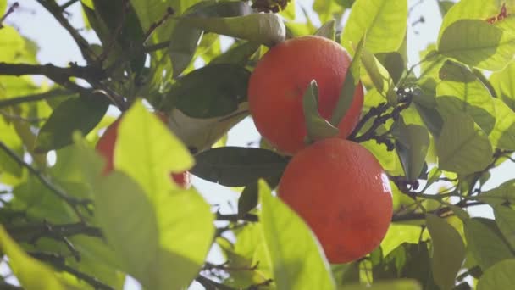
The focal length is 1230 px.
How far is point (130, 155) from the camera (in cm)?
52.9
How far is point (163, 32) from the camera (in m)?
0.929
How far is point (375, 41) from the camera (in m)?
0.877
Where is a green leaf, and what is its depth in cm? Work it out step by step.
Position in the image: (244, 27)
Edge pixels: (181, 20), (285, 30)
Apparent span = √((285 - 181)² + (30 - 20)²) = 104 px
Actual span ≈ 6.7 cm
Distance = focal length × actual span / apparent span = 1230 × 6.7 / 104 = 79.2 cm
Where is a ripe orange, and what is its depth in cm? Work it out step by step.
Position in the image: (340, 197)
Edge pixels: (309, 146), (371, 250)
Apparent span = √((371 - 309)² + (250 - 146)²) = 121 px
Actual span ≈ 7.2 cm
Distance = focal length × actual span / apparent span = 1230 × 7.2 / 121 = 73.2 cm
